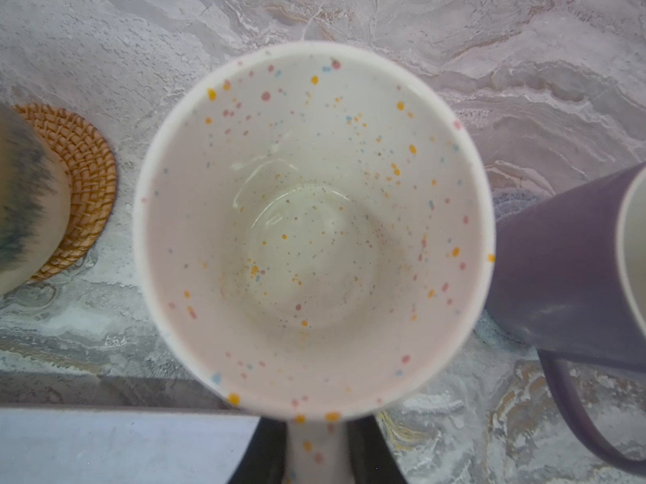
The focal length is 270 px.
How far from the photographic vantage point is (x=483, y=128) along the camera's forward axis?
21.1 centimetres

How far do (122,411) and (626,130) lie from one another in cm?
40.4

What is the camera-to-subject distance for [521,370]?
0.184 metres

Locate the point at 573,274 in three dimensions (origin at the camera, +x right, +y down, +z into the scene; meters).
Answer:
(0.103, 0.013, 0.114)

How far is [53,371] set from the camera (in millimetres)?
152

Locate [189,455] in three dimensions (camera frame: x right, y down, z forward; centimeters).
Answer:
(-7.5, 11.1, 15.1)

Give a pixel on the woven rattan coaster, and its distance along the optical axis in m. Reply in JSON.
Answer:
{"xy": [83, 184], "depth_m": 0.166}

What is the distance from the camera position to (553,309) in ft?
0.418

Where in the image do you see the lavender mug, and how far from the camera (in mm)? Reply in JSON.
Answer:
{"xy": [556, 272], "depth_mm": 122}

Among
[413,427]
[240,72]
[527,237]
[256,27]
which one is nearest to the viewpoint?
[240,72]

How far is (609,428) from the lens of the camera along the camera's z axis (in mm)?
185

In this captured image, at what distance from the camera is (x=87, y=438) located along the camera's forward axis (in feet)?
0.479

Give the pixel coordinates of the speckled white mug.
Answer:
(314, 226)

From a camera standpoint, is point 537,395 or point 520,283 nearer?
point 520,283

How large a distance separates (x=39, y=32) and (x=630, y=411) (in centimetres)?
47.2

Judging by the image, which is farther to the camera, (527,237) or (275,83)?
(527,237)

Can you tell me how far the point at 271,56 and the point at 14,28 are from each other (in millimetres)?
251

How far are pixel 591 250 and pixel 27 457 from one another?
28.3 centimetres

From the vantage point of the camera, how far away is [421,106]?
0.073 metres

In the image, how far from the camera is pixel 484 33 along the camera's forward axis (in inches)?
8.91
